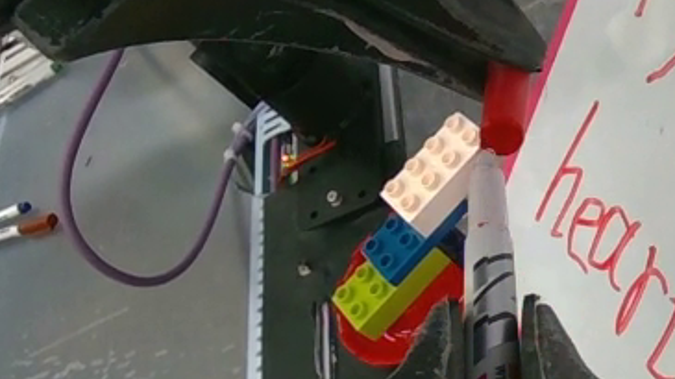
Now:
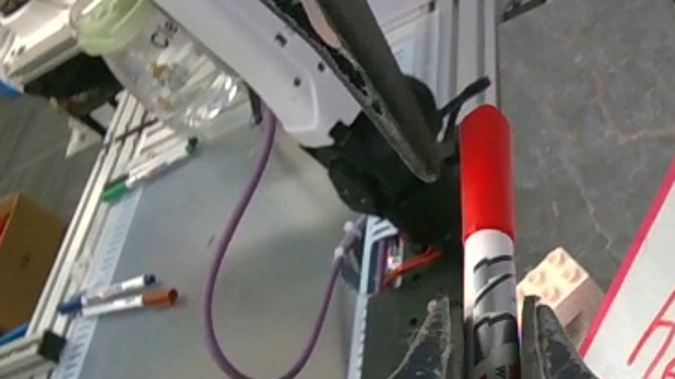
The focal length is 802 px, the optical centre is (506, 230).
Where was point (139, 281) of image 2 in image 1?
[13, 211]
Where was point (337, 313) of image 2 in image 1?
[232, 217]
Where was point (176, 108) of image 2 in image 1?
hidden
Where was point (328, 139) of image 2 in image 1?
hidden
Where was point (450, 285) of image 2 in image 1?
[349, 177]
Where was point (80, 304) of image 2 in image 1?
out of view
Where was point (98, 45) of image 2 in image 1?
out of view
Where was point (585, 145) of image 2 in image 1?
hidden
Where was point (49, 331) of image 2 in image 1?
out of view
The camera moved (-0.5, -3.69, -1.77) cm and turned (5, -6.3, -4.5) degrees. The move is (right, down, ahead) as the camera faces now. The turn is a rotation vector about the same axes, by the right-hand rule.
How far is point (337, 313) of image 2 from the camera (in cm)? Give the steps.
Match in image 1: (232, 217)
Lens distortion: small
Corrected for the turn = (232, 217) rotated by (-5, 6.3, 4.5) degrees = (326, 269)
Shift in y = 269 − 313 = -44 px
Pixels from centre = 269 − 230 = 39 px
Depth = (focal length × move down − pixels from centre × move ahead) ÷ shift = (802 × (-3.69) − 39 × (-1.77)) ÷ (-44) = (-2959.38 − (-69.03)) ÷ (-44) = -2890.35 ÷ (-44) = 65.7 cm
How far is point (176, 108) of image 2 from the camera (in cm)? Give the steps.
Match in image 1: hidden, so can't triangulate
Estimated depth ≈ 92.4 cm
